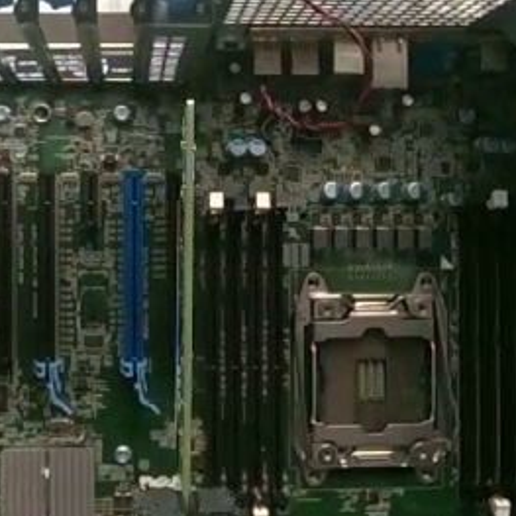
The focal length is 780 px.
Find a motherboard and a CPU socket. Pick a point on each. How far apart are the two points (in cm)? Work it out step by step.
Motherboard: at (252, 285), depth ≈ 37.5 cm
CPU socket: at (369, 352), depth ≈ 37.4 cm
Offset across the image ≈ 6.6 cm
Depth offset = 37.5 − 37.4 = 0.1 cm
Distance = √(offset across the image² + depth offset²) = √(6.6² + 0.1²) = 6.6 cm
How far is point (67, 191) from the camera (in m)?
0.376
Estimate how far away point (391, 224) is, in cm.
37.8
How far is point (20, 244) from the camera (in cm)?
37.4
